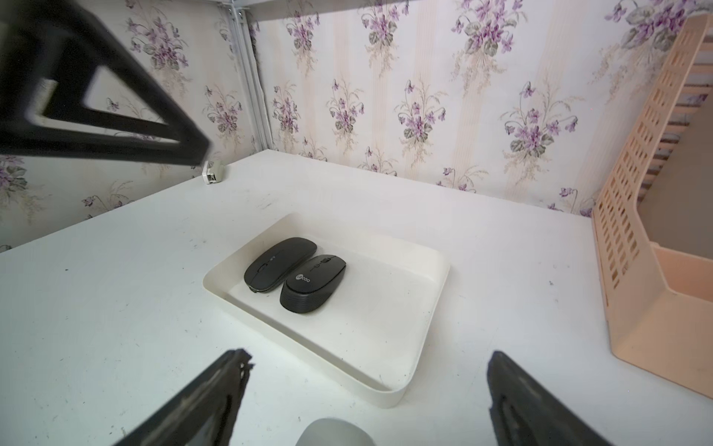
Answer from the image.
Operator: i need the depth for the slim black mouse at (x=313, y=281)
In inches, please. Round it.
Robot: ~12 inches
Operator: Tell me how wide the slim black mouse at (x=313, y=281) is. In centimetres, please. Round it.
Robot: ~6 centimetres
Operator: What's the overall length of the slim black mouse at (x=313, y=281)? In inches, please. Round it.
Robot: ~4 inches
